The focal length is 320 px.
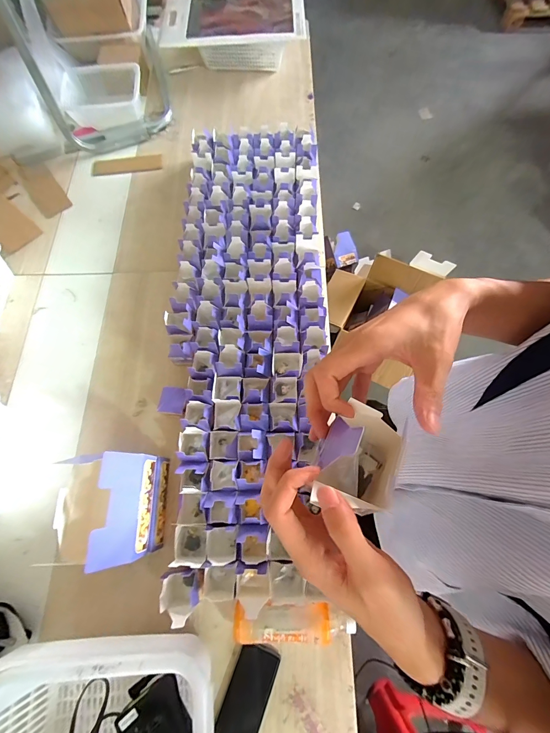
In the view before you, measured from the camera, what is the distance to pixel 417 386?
0.224 meters

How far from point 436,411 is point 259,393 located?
500 millimetres

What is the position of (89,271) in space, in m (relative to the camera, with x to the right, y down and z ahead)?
(-0.538, -0.276, 0.926)

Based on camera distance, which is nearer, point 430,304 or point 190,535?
point 430,304

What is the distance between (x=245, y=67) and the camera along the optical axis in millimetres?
1185

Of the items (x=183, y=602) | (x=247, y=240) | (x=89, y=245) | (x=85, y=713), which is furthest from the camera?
(x=89, y=245)

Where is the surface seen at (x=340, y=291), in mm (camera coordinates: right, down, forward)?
(276, -313, 1338)

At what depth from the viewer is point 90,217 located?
39.49 inches

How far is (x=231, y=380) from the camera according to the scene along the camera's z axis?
74.6 cm

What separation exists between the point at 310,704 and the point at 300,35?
70.36 inches

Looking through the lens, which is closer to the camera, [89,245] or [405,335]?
[405,335]

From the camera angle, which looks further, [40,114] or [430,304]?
[40,114]

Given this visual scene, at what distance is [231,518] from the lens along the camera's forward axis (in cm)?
63.2

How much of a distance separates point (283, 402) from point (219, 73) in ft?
4.311

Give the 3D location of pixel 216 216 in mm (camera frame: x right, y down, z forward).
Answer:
(-160, -412, 877)

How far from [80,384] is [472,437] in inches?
34.49

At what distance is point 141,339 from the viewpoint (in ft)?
2.717

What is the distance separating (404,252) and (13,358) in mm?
2035

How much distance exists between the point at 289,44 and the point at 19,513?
5.292ft

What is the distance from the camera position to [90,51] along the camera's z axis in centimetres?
119.0

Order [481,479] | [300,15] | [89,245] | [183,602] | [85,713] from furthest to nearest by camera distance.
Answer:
1. [300,15]
2. [89,245]
3. [183,602]
4. [85,713]
5. [481,479]

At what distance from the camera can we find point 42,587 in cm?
67.1

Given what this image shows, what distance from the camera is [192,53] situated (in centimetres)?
113.7
